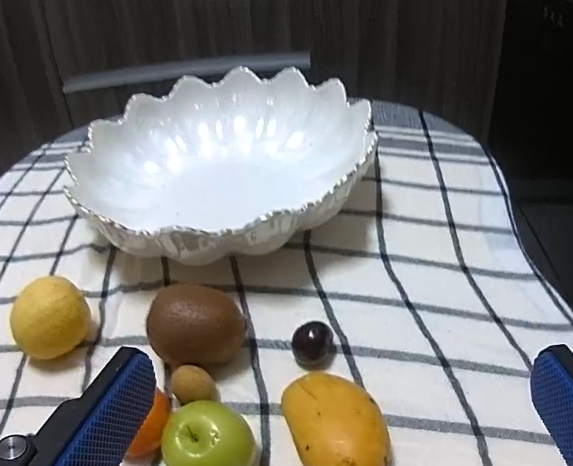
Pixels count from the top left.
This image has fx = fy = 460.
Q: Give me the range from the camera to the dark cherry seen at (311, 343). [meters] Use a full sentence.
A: The picture puts the dark cherry seen at (311, 343) at a depth of 0.273 m.
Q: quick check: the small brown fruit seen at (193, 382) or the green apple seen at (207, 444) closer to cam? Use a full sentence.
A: Between the green apple seen at (207, 444) and the small brown fruit seen at (193, 382), the nearer to the camera turns out to be the green apple.
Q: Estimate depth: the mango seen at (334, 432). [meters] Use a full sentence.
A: The range from the camera to the mango seen at (334, 432) is 0.208 m.
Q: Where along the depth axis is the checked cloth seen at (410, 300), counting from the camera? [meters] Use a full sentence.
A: Seen from the camera, the checked cloth seen at (410, 300) lies at a depth of 0.317 m.
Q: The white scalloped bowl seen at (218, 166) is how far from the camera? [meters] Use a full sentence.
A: The depth of the white scalloped bowl seen at (218, 166) is 0.467 m.
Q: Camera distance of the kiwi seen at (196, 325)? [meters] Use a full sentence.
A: Judging by eye, the kiwi seen at (196, 325) is 0.263 m from the camera.
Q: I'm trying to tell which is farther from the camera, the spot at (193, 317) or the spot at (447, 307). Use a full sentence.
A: Comparing the spot at (193, 317) with the spot at (447, 307), the object at greater depth is the spot at (447, 307).
